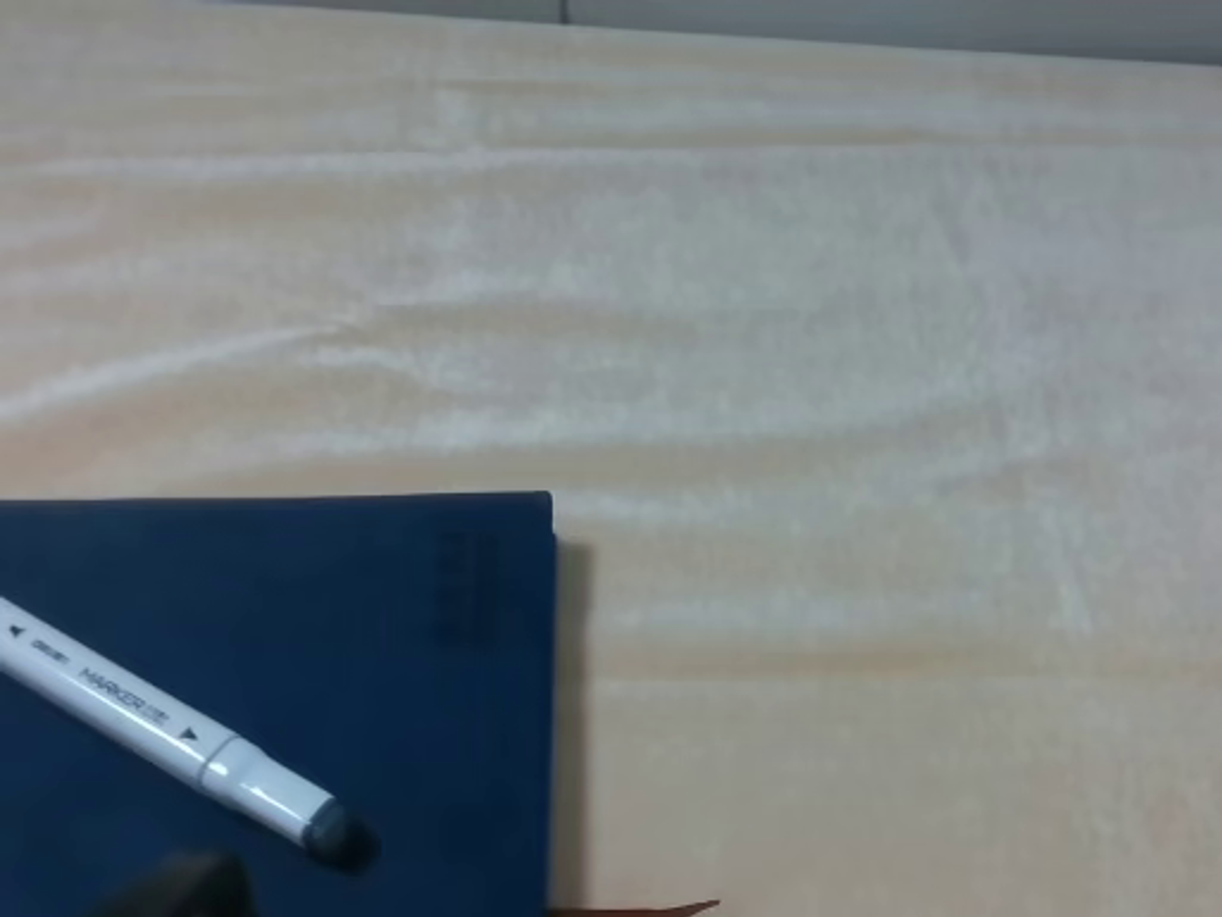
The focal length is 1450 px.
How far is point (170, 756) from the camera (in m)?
0.366
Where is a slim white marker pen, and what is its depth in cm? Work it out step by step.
Pixel: (44, 660)
Opposite edges: (153, 764), (186, 706)
Size in the image = √((186 - 153)² + (764 - 706)²) = 67 px
True size ≈ 1.6 cm
Distance = focal length × true size / size in the image = 1450 × 1.6 / 67 = 34.6 cm
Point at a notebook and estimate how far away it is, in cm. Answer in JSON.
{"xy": [368, 637], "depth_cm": 40.8}
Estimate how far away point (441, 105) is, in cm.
59.3
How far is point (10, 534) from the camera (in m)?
0.423
